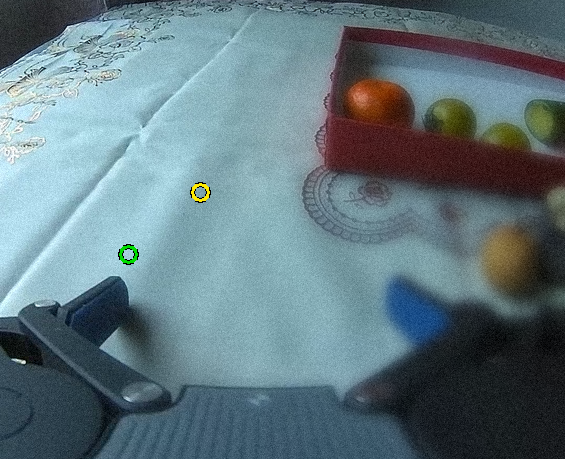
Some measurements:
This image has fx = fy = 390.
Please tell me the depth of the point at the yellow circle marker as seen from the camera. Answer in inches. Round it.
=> 8
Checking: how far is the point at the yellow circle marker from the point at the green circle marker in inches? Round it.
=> 2
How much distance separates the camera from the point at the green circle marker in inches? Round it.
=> 7
